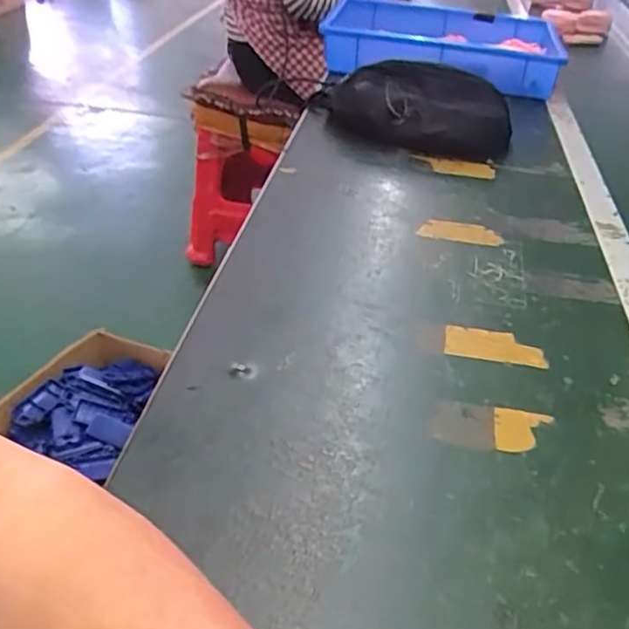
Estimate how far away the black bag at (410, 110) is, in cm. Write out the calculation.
Opposite edges: (313, 97), (512, 136)
Physical size ≈ 28.6 cm
Size in the image = √((512 - 313)² + (136 - 97)²) = 203 px
Focal length ≈ 640 px
Depth = focal length · physical size / size in the image = 640 · 28.6 / 203 = 90.2 cm
